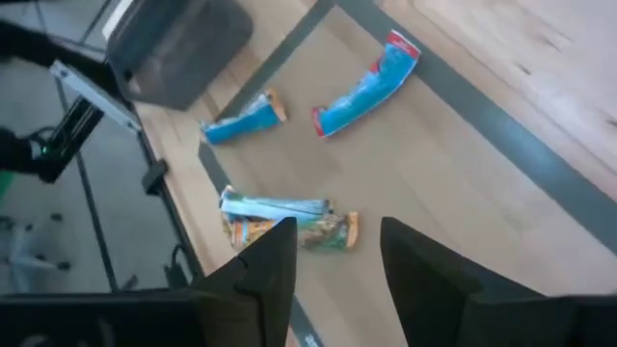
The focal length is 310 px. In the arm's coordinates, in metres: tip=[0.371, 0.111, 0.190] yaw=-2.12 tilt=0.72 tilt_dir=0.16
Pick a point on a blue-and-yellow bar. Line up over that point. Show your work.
Blue-and-yellow bar: pixel (241, 121)
Going straight down, the gripper lands at: (433, 229)
Gap right in the picture ≈ -0.210 m
Gap up in the picture ≈ 0.130 m
Picture right, in the arm's axes = (cos(yaw), sin(yaw)) = (cos(-2.12), sin(-2.12)) = (-0.522, -0.853)
Picture up, in the arm's axes = (-sin(yaw), cos(yaw)) = (0.853, -0.522)
Move = gap right × picture right + gap up × picture up = -0.210 × (-0.522, -0.853) + 0.130 × (0.853, -0.522) = (0.221, 0.111) m
New position = tip + move = (0.371, 0.111) + (0.221, 0.111) = (0.592, 0.222) m
Distance to move = √(0.221² + 0.111²) = 0.247 m
Lined up before the move (within 0.02 m)? 0.247 ≥ 0.02, so no
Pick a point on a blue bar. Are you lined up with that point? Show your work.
Blue bar: pixel (366, 87)
Going straight down, the gripper lands at: (433, 229)
Gap right in the picture ≈ -0.050 m
Gap up in the picture ≈ 0.139 m
Picture right, in the arm's axes = (cos(yaw), sin(yaw)) = (cos(-2.12), sin(-2.12)) = (-0.522, -0.853)
Picture up, in the arm's axes = (-sin(yaw), cos(yaw)) = (0.853, -0.522)
Move = gap right × picture right + gap up × picture up = -0.050 × (-0.522, -0.853) + 0.139 × (0.853, -0.522) = (0.145, -0.030) m
New position = tip + move = (0.371, 0.111) + (0.145, -0.030) = (0.516, 0.081) m
Distance to move = √(0.145² + (-0.030)²) = 0.148 m
Lined up (within 0.02 m)? 0.148 ≥ 0.02, so no
